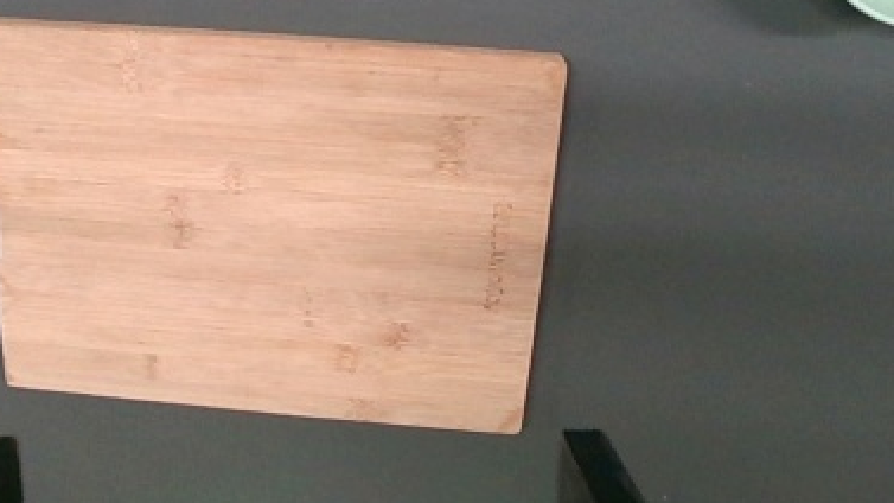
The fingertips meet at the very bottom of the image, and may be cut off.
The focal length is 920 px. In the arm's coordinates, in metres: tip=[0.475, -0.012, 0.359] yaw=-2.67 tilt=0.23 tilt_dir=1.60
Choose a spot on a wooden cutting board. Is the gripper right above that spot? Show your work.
Wooden cutting board: at (262, 224)
Where the gripper would land: (396, 68)
Error right in the picture ≈ -0.079 m
Error up in the picture ≈ -0.092 m
Picture right, in the arm's axes = (cos(yaw), sin(yaw)) = (cos(-2.67), sin(-2.67)) = (-0.891, -0.454)
Picture up, in the arm's axes = (-sin(yaw), cos(yaw)) = (0.454, -0.891)
Move = error right × picture right + error up × picture up = -0.079 × (-0.891, -0.454) + (-0.092) × (0.454, -0.891) = (0.029, 0.118) m
New position = tip + move = (0.475, -0.012) + (0.029, 0.118) = (0.504, 0.106) m
Distance to move = √(0.029² + 0.118²) = 0.122 m
Lined up (within 0.02 m)? 0.122 ≥ 0.02, so no
